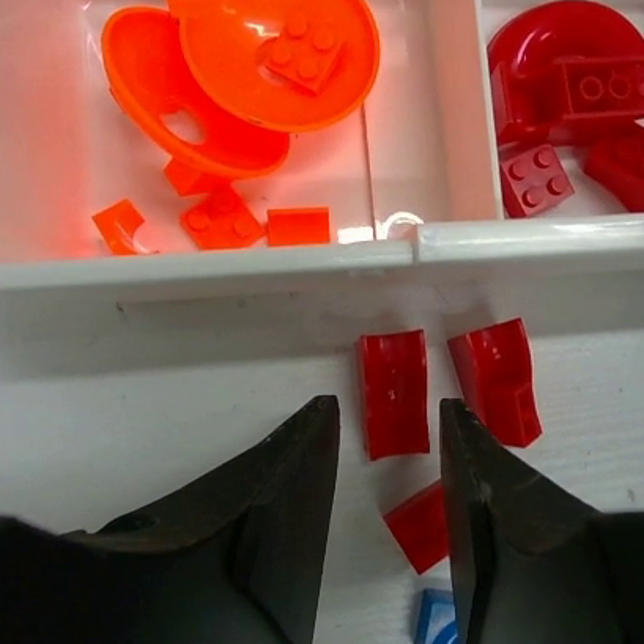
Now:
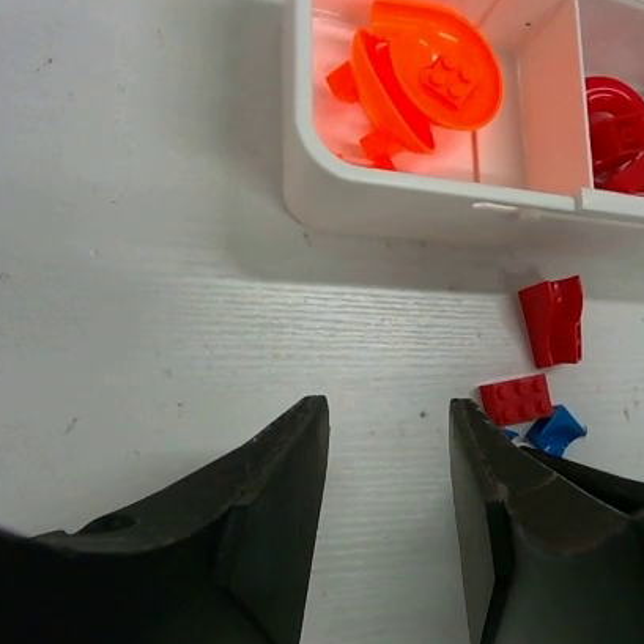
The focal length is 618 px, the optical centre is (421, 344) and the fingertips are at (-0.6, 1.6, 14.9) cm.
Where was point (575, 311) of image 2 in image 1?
[520, 370]
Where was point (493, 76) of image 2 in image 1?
[365, 33]
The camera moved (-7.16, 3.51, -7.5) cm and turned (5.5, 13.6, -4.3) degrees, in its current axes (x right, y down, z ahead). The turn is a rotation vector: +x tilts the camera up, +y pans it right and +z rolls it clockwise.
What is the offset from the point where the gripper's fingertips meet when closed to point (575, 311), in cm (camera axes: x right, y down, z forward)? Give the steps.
Same point in image 1: (520, 370)
Lens distortion: small
Without the rotation = (520, 370) rotated by (-5.5, -13.6, 4.3) degrees = (368, 431)
Disparity in x = 368 - 575 = -207 px
Pixels from centre = 368 - 421 = -53 px
Depth = (focal length * move right - pixels from centre * move ahead) / disparity = (618 * (-7.16) - (-53) * (-7.5)) / (-207) = (-4424.88 - 397.5) / (-207) = -4822.38 / (-207) = 23.3 cm
Right of the camera = (x - centre x) * depth / focal length = (575 - 421) * 23.3 / 618 = 5.8 cm
Down from the camera = (y - centre y) * depth / focal length = (311 - 344) * 23.3 / 618 = -1.2 cm
Offset = (right, down, depth) - fingertips = (5.8, -1.2, 23.3) - (-0.6, 1.6, 14.9) = (6.4, -2.8, 8.4) cm
Would closing now pinch that exact spot? no
